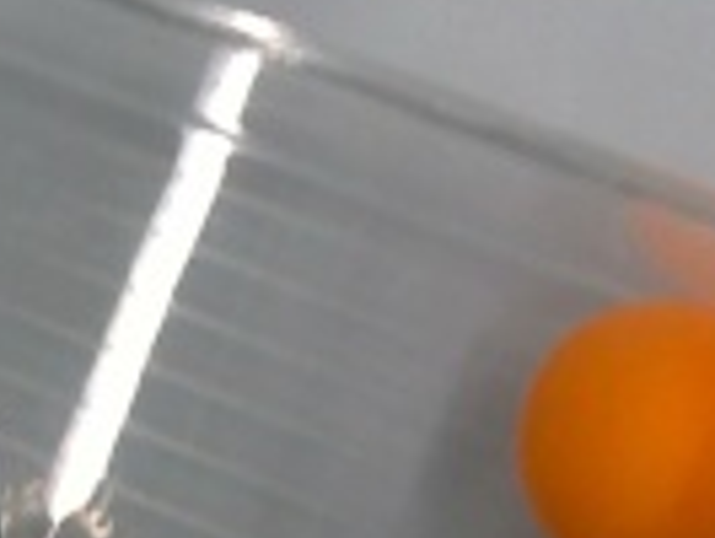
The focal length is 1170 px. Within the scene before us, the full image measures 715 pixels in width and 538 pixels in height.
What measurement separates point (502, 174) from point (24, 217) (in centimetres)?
8.3

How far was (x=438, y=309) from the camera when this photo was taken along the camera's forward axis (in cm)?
19.5

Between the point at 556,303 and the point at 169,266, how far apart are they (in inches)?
2.60

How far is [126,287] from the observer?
20.5 cm

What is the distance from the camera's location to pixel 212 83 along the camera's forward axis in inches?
8.10

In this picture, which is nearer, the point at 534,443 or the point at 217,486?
the point at 534,443

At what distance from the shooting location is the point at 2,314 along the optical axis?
8.23 inches

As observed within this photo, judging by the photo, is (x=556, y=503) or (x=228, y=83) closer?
(x=556, y=503)

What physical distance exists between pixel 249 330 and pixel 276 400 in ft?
0.042

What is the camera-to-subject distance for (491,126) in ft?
0.645

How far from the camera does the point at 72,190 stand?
0.208m

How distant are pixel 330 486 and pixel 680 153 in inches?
3.16

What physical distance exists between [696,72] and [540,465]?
76mm

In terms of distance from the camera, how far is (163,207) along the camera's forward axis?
205mm

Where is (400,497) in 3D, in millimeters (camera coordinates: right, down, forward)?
(7, 38, 194)

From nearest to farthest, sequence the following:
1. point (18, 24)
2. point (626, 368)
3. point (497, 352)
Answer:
point (626, 368) → point (497, 352) → point (18, 24)

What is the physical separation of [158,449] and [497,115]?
81 mm

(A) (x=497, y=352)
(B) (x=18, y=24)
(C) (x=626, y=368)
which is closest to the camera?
(C) (x=626, y=368)

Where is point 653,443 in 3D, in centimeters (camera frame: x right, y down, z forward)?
(3.8, 2.2, 14.5)

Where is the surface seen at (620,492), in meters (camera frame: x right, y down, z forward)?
(0.034, 0.029, 0.147)

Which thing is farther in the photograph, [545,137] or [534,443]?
[545,137]

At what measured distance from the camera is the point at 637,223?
191 mm

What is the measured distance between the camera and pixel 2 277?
8.25 inches
